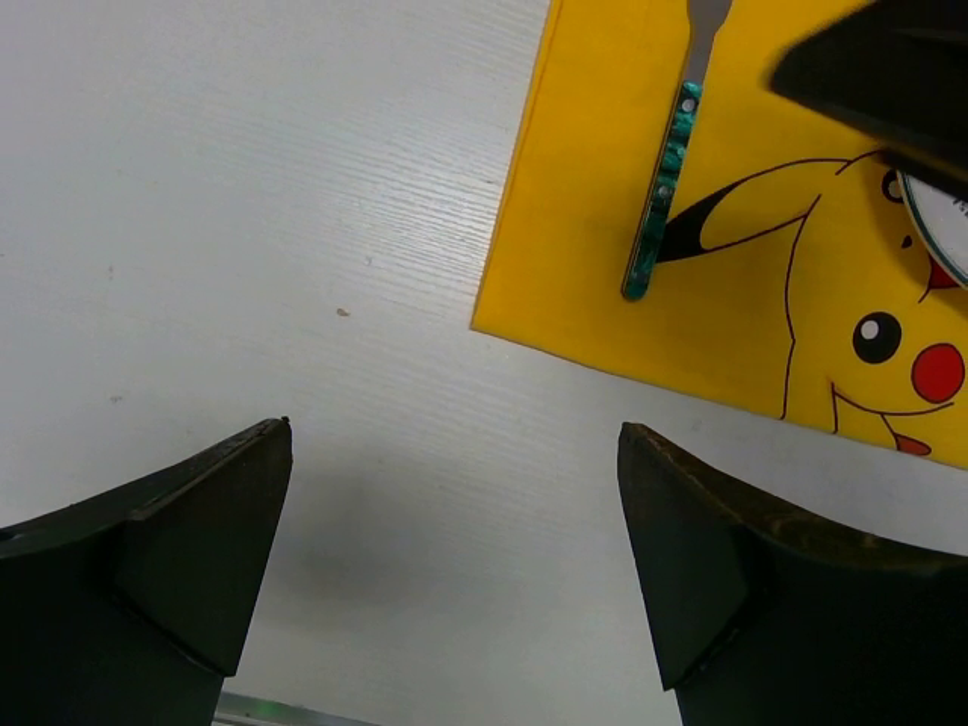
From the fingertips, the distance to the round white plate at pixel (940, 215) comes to 32.8 centimeters.
